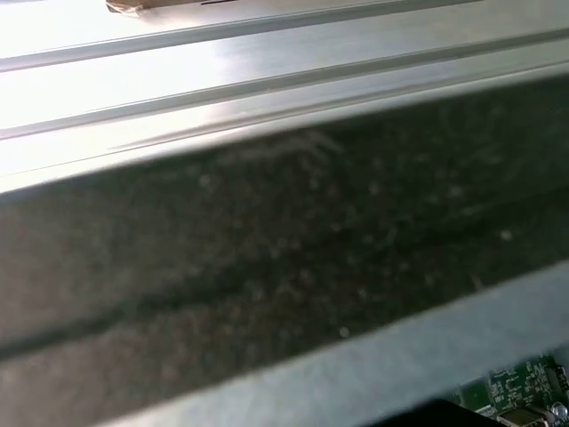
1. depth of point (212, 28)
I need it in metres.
0.205
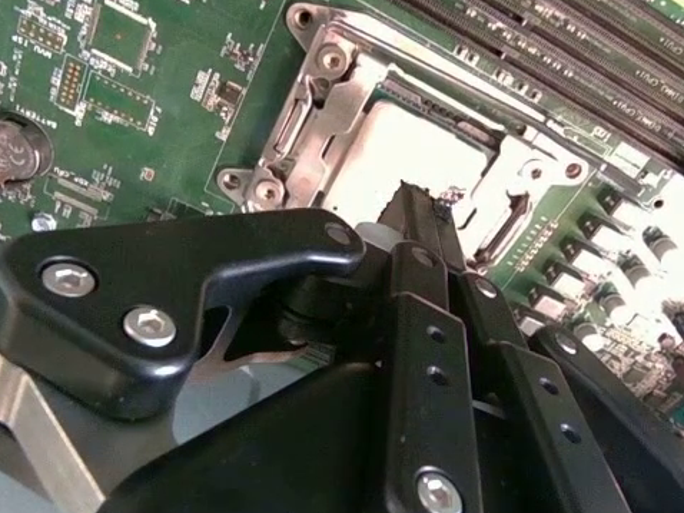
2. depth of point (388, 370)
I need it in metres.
0.083
